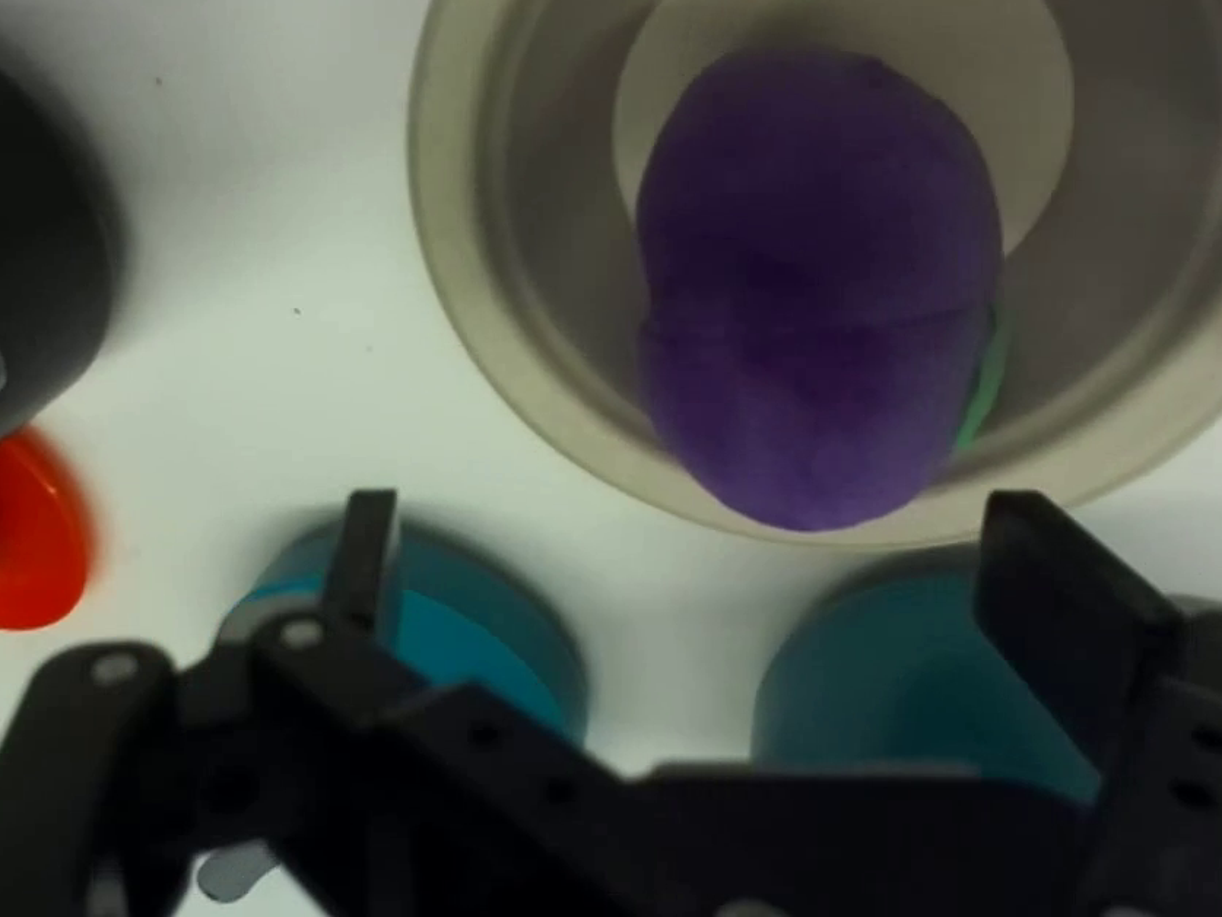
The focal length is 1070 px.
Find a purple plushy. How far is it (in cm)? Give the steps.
Position in the image: (813, 210)
Endpoints: (815, 50), (825, 529)
Size in pixels = √((825 - 815)² + (529 - 50)²) = 479 px
Real size ≈ 8.0 cm
Depth = focal length × real size / size in pixels = 1070 × 8.0 / 479 = 17.9 cm
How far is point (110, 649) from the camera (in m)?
0.109
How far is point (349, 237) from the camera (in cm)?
26.5
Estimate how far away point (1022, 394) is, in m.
0.201
